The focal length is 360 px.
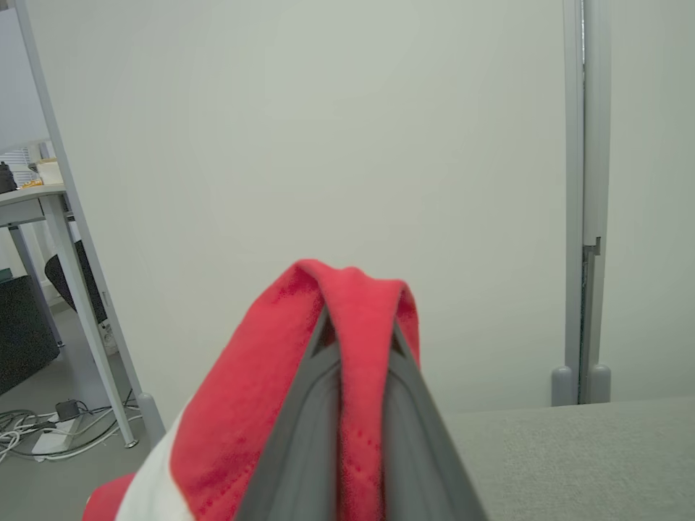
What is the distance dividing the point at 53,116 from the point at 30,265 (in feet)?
5.786

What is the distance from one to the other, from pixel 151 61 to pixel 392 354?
80.2 centimetres

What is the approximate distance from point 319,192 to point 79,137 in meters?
0.501

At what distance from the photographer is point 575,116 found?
590mm

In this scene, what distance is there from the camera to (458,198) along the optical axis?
655 mm

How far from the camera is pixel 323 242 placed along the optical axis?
0.718m

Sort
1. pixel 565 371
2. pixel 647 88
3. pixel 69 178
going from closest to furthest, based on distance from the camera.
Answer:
pixel 647 88 → pixel 565 371 → pixel 69 178

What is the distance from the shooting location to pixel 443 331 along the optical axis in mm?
720

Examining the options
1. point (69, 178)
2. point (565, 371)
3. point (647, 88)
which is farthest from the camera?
point (69, 178)

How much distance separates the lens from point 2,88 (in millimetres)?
1047

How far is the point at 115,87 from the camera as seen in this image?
0.695 m

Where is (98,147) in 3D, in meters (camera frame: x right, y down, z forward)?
(-0.502, -0.227, 0.735)

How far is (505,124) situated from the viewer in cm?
61.2

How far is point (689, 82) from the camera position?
541 millimetres

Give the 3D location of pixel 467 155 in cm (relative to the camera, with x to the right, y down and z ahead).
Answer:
(21.5, -18.9, 63.5)

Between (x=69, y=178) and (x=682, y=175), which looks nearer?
(x=682, y=175)

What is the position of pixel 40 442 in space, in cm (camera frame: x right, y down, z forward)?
(-101.0, 59.9, 114.2)

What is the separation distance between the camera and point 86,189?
764 mm

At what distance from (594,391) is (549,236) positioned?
1.127 ft

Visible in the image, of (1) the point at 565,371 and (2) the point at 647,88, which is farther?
(1) the point at 565,371

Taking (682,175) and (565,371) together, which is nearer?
(682,175)

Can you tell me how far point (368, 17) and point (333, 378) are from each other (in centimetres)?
68.6

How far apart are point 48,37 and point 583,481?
3.533ft
